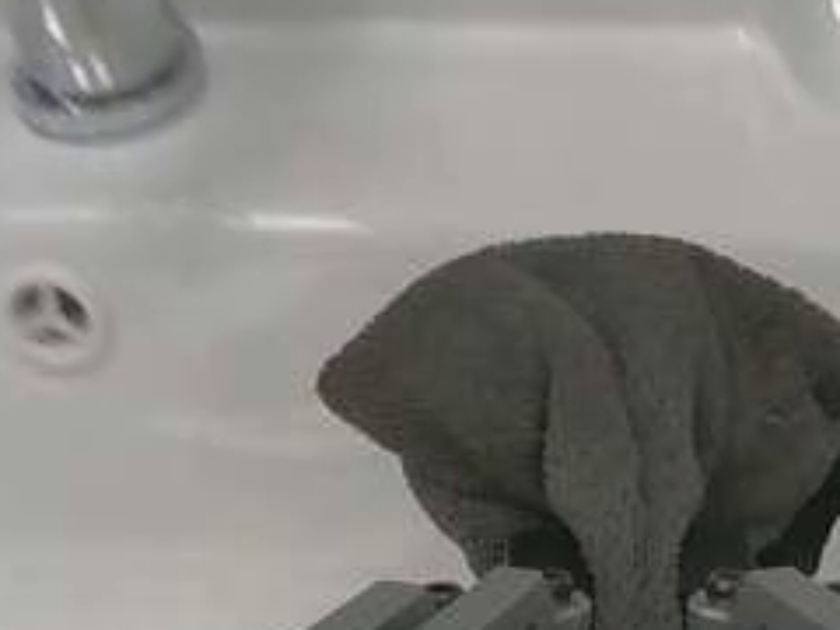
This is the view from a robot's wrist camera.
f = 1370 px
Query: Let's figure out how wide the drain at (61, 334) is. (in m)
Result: 0.024 m
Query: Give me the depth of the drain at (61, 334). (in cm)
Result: 33.1 cm
